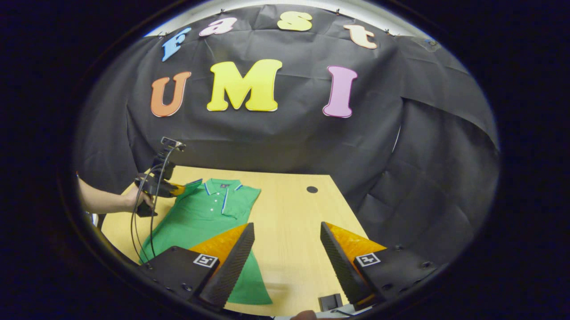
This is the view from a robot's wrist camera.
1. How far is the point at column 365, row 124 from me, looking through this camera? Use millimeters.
It's 636 mm away.
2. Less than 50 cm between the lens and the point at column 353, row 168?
no
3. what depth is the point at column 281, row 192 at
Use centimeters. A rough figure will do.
The point at column 281, row 192 sits about 61 cm away.
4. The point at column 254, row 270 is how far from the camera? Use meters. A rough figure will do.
It's 0.26 m away.
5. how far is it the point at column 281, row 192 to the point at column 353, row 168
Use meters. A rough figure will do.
I'd say 0.46 m.
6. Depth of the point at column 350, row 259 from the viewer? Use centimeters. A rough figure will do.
7 cm or so.
